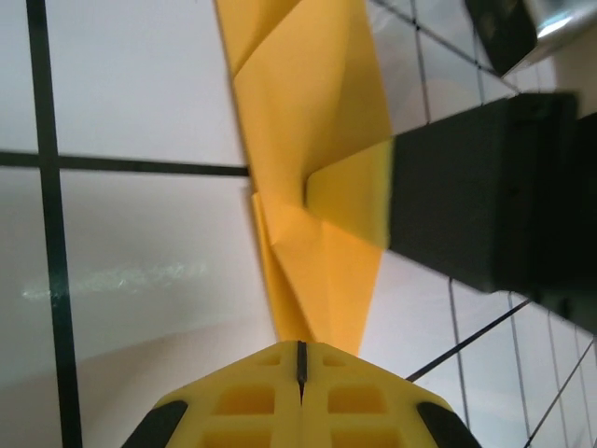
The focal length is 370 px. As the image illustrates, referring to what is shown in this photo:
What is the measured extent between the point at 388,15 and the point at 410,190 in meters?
0.144

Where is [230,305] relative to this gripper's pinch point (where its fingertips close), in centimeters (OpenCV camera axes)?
(-2.3, -0.9, 2.5)

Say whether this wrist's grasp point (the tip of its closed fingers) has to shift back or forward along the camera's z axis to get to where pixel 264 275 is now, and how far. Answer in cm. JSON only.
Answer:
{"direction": "forward", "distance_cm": 3.5}

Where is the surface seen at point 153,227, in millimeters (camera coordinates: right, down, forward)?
(-41, 0, 104)

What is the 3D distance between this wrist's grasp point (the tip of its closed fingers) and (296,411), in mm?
33

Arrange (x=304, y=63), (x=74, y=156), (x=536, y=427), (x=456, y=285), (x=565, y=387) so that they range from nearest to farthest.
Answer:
(x=74, y=156)
(x=304, y=63)
(x=456, y=285)
(x=536, y=427)
(x=565, y=387)

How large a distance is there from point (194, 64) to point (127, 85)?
0.025 m

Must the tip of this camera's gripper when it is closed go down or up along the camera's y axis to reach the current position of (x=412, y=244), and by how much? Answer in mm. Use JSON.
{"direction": "up", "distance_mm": 29}

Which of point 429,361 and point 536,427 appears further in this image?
point 536,427

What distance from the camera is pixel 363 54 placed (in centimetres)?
18.1

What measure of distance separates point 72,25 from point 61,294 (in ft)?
0.226

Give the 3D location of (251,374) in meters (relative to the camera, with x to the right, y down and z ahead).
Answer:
(-0.009, 0.029, 0.073)

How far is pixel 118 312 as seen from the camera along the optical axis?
9.5cm

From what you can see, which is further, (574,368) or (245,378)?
(574,368)

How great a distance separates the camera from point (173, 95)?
0.112m

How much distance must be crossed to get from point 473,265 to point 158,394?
0.320ft

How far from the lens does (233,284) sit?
0.393 ft

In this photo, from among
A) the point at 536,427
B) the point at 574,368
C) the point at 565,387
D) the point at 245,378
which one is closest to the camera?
the point at 245,378

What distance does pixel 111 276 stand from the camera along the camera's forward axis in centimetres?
9.5

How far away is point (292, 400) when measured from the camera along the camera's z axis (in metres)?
0.063

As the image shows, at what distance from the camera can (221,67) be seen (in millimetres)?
126

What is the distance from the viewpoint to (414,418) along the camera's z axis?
58mm

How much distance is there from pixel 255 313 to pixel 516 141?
0.099 meters

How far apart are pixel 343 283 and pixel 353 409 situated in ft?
0.272

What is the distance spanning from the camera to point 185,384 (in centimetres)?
10.5

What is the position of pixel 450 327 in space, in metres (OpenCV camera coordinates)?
(0.091, 0.060, 0.217)

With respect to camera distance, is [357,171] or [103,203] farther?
[357,171]
